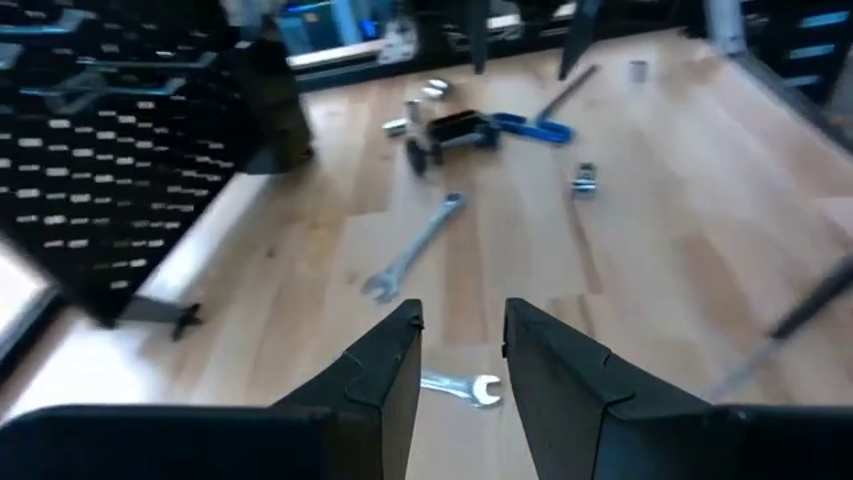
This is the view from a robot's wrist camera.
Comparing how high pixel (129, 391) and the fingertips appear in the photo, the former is lower.
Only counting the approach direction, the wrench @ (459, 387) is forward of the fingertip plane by 13 cm.
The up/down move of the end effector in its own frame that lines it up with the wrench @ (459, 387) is 13 cm down.
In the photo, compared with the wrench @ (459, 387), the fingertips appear higher.
